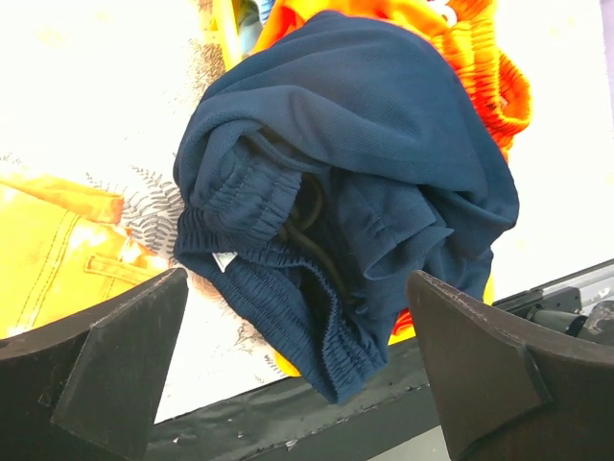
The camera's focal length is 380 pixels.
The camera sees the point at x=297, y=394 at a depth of 0.383 m.
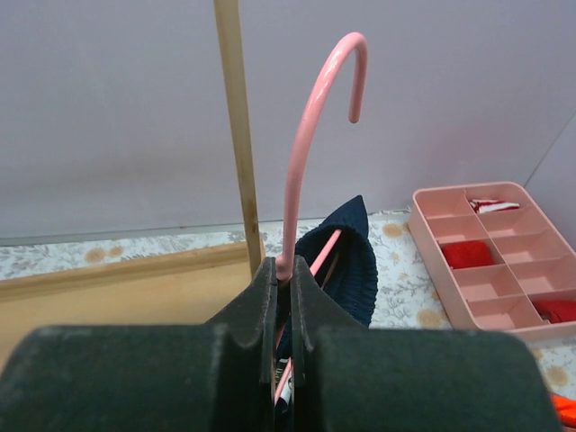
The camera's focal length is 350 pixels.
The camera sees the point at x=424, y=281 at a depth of 0.670 m.
